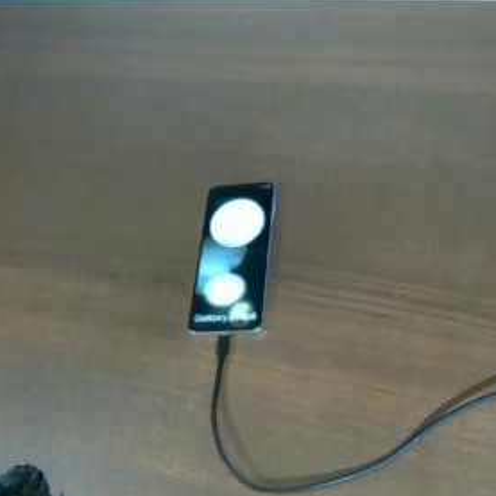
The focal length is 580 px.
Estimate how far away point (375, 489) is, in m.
0.449
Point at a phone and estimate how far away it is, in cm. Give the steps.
Pixel: (228, 292)
Endpoints: (199, 254), (267, 262)
Span in pixels = √((267 - 199)² + (262 - 254)²) = 68 px
Actual span ≈ 7.0 cm
Depth = focal length · actual span / span in pixels = 580 · 7.0 / 68 = 59.7 cm
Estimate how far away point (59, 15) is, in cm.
82.0
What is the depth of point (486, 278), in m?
0.517
